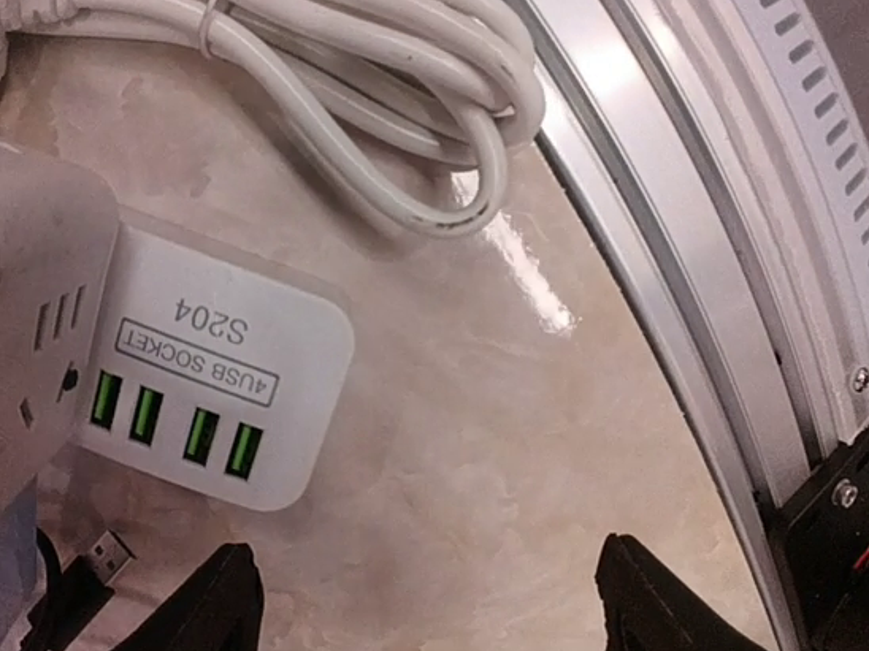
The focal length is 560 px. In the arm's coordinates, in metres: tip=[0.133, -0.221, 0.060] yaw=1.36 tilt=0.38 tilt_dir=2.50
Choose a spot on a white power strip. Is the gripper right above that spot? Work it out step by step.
White power strip: at (219, 369)
Going straight down, the gripper lands at: (393, 461)
Offset right in the picture ≈ -0.036 m
Offset up in the picture ≈ 0.035 m
Picture right, in the arm's axes = (cos(yaw), sin(yaw)) = (cos(1.36), sin(1.36)) = (0.209, 0.978)
Picture up, in the arm's axes = (-sin(yaw), cos(yaw)) = (-0.978, 0.209)
Move = offset right · picture right + offset up · picture up = -0.036 · (0.209, 0.978) + 0.035 · (-0.978, 0.209) = (-0.042, -0.028) m
Target = tip + move = (0.133, -0.221) + (-0.042, -0.028) = (0.091, -0.249) m
Distance to move = √((-0.042)² + (-0.028)²) = 0.050 m
Lined up (within 0.02 m)? 0.050 ≥ 0.02, so no
